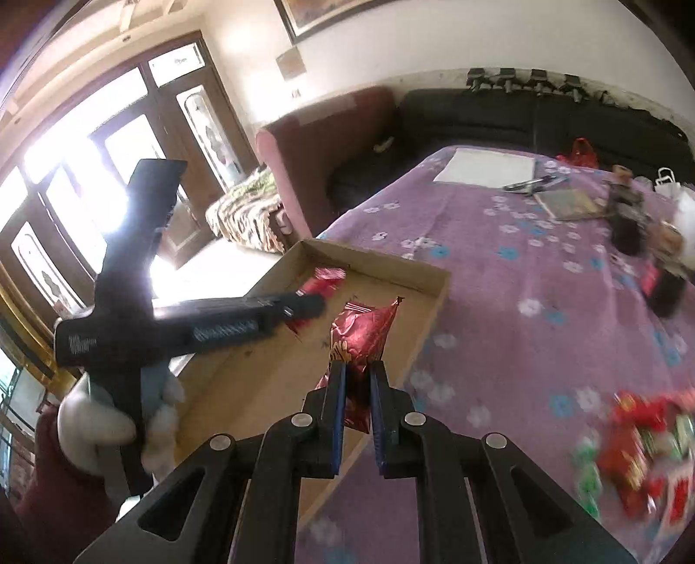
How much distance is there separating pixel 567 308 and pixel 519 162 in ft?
1.291

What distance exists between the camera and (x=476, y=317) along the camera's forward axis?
0.796 ft

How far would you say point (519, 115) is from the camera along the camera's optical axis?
2.953 feet

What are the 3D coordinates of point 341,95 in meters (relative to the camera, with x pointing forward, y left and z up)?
(1.218, 0.076, 1.171)

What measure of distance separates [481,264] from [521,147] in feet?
3.990

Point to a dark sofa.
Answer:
(543, 117)

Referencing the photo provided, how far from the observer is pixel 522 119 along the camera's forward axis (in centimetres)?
90.3

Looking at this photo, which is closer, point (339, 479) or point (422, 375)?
point (339, 479)

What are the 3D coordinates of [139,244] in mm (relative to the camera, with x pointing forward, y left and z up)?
(92, 99, 25)

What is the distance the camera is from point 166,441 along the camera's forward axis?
4.62 inches

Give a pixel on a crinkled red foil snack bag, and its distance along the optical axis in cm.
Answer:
(363, 334), 12.1 cm

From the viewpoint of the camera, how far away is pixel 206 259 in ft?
7.793

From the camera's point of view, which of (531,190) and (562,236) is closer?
(562,236)

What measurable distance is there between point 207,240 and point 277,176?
6.317 feet

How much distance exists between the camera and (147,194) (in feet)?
0.300

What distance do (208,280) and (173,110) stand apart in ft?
6.560

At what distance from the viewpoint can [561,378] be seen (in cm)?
17.1

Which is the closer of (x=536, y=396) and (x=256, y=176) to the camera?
(x=536, y=396)

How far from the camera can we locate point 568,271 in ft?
0.773

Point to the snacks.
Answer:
(638, 453)
